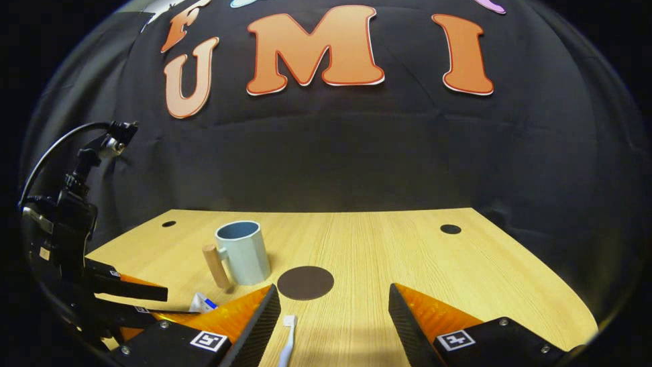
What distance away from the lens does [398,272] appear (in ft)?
0.97

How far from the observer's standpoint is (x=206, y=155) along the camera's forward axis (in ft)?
1.91

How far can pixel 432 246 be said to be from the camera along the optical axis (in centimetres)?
35.4

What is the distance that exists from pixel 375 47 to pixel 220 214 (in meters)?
0.66

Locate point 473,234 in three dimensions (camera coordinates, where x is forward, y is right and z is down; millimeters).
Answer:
(372, 317, 119)

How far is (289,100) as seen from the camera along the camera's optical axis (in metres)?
0.48

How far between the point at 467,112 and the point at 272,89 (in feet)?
1.56

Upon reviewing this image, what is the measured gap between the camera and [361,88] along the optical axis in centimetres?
44.3

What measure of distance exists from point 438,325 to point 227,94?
0.65 m

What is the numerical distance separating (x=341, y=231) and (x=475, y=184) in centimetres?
38.2

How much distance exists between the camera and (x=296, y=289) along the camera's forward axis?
275 millimetres

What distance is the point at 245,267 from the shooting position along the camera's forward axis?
0.28m

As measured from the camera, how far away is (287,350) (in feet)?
0.52

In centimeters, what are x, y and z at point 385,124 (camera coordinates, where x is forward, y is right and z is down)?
(46.5, 13.4, -15.5)

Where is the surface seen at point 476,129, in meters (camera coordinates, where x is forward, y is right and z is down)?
(0.418, 0.365, -0.159)

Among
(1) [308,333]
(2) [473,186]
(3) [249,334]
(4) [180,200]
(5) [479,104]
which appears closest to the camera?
(3) [249,334]

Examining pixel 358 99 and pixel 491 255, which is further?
pixel 358 99

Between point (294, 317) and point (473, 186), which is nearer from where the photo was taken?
point (294, 317)

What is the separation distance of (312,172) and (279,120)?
171 millimetres

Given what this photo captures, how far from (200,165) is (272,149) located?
26.9 centimetres

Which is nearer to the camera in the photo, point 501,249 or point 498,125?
point 501,249

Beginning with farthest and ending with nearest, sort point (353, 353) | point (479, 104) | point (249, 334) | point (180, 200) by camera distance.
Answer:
point (180, 200) → point (479, 104) → point (353, 353) → point (249, 334)

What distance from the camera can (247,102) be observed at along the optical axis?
503mm
